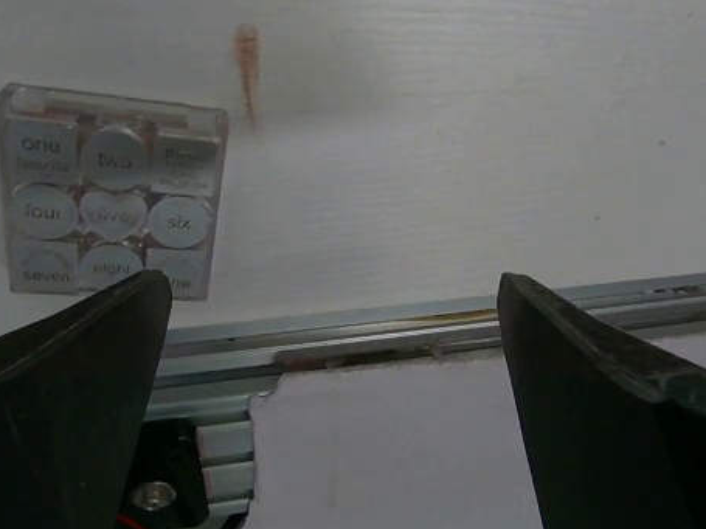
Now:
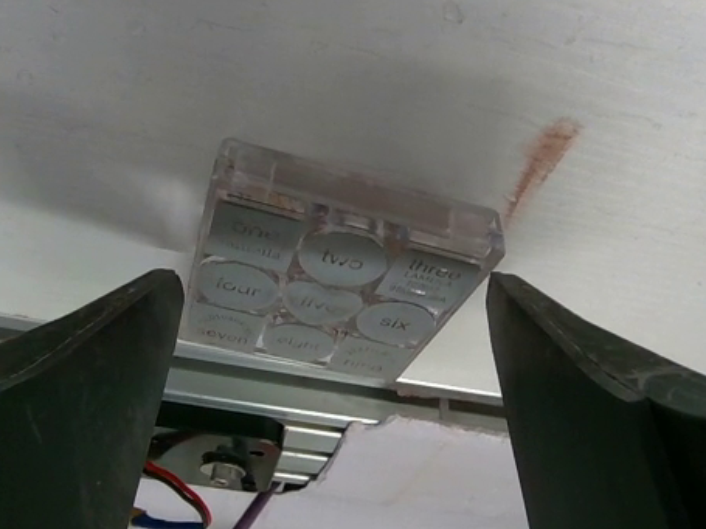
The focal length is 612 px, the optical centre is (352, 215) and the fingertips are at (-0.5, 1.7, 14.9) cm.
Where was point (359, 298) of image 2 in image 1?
[141, 200]
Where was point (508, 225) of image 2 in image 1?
[255, 126]
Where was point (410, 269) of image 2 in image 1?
[167, 157]
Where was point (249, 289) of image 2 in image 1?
[53, 212]
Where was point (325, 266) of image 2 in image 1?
[103, 170]
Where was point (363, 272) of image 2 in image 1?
[134, 169]
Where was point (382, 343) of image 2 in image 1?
[178, 249]
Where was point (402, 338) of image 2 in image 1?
[191, 239]
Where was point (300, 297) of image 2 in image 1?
[95, 210]
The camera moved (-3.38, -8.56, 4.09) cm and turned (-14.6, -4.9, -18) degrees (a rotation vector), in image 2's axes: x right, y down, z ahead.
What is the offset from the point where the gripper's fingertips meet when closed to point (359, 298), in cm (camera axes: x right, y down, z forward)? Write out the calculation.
Match in image 1: (141, 200)
Lens distortion: small
With the camera's turn undone = (141, 200) rotated by (14.6, 4.9, 18) degrees = (228, -15)
Disparity in y = -15 - 298 = -313 px
Pixels from centre = -15 - 215 = -230 px
Depth = (focal length * move down - pixels from centre * move ahead) / disparity = (612 * (-8.56) - (-230) * 4.09) / (-313) = (-5238.72 - (-940.7)) / (-313) = -4298.02 / (-313) = 13.7 cm
Right of the camera = (x - centre x) * depth / focal length = (359 - 352) * 13.7 / 612 = 0.2 cm
Down from the camera = (y - centre y) * depth / focal length = (298 - 215) * 13.7 / 612 = 1.9 cm
Offset = (right, down, depth) - fingertips = (0.2, 1.9, 13.7) - (-0.5, 1.7, 14.9) = (0.7, 0.2, -1.2) cm
If I closed now, would that point be between the fingertips? yes
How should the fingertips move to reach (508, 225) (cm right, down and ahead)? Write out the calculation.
Match in image 1: (255, 126)
Lens distortion: small
With the camera's turn undone = (255, 126) rotated by (14.6, 4.9, 18) degrees = (362, -59)
Disparity in y = -59 - 225 = -284 px
Pixels from centre = -59 - 215 = -274 px
Depth = (focal length * move down - pixels from centre * move ahead) / disparity = (612 * (-8.56) - (-274) * 4.09) / (-284) = (-5238.72 - (-1120.66)) / (-284) = -4118.06 / (-284) = 14.5 cm
Right of the camera = (x - centre x) * depth / focal length = (508 - 352) * 14.5 / 612 = 3.7 cm
Down from the camera = (y - centre y) * depth / focal length = (225 - 215) * 14.5 / 612 = 0.2 cm
Offset = (right, down, depth) - fingertips = (3.7, 0.2, 14.5) - (-0.5, 1.7, 14.9) = (4.2, -1.5, -0.4) cm
If I closed now, would that point be between the fingertips? maybe
